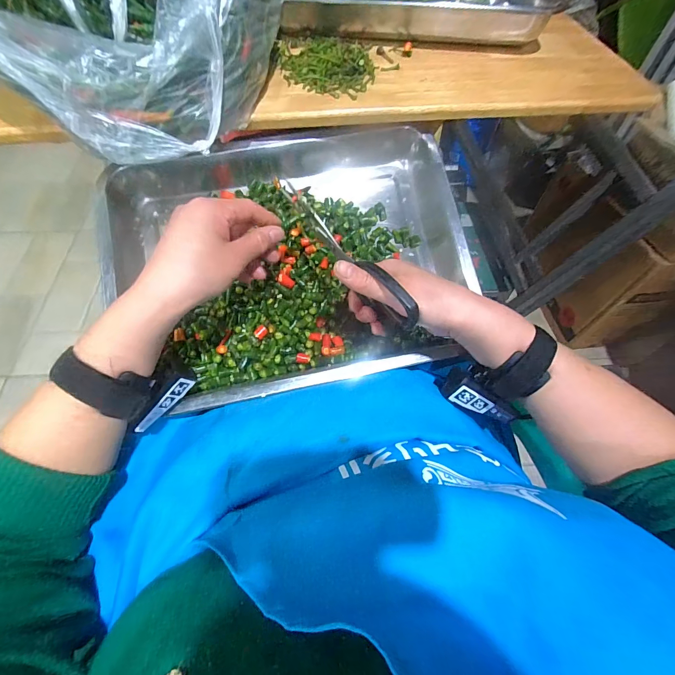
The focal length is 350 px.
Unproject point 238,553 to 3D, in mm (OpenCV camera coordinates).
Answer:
(-48, 106, 174)

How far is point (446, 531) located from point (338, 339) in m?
0.250

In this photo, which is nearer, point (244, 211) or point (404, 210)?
point (244, 211)

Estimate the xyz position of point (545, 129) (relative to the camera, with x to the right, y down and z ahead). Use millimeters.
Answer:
(724, -726, 1237)

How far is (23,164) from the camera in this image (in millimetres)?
1365

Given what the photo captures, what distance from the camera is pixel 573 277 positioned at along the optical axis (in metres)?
0.839

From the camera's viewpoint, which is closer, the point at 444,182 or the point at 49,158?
the point at 444,182

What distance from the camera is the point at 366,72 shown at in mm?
419

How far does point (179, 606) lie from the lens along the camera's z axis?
0.176 metres

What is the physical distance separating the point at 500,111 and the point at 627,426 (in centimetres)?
35.2

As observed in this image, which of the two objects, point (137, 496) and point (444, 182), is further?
point (444, 182)

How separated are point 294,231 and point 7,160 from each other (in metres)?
1.675

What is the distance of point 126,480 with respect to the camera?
31.8 centimetres

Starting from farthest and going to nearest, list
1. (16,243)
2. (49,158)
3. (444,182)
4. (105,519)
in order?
(49,158) > (16,243) > (444,182) > (105,519)

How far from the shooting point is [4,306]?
44.20 inches

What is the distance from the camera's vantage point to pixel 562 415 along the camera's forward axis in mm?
297

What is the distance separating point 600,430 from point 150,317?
0.359 metres

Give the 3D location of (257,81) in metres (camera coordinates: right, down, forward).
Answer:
(-0.083, -0.266, 0.368)

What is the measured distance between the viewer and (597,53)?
46.3 cm

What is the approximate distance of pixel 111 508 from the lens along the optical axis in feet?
0.977

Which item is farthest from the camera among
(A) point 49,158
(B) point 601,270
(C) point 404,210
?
(A) point 49,158

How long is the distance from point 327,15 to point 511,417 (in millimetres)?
548

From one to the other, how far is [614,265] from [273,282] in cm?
91.7
